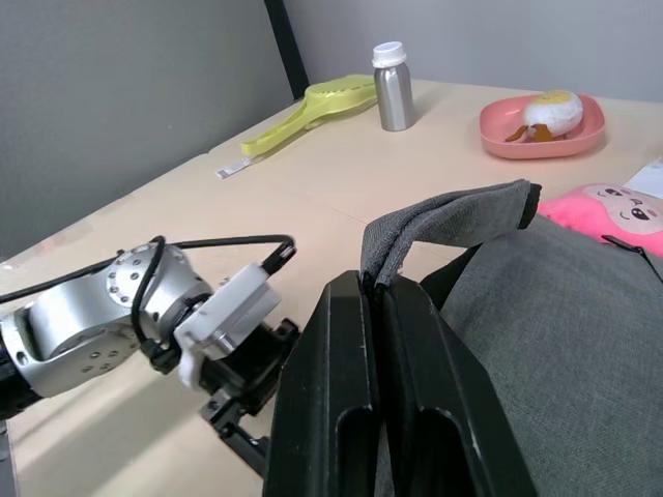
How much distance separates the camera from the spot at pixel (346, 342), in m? 0.066 metres
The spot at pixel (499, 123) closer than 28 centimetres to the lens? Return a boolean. False
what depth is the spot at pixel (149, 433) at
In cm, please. 28.9 centimetres
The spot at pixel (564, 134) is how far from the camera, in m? 0.466 metres
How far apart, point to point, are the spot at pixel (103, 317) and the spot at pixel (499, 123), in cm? 49.8 centimetres
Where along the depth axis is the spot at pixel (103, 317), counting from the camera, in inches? 9.6 inches
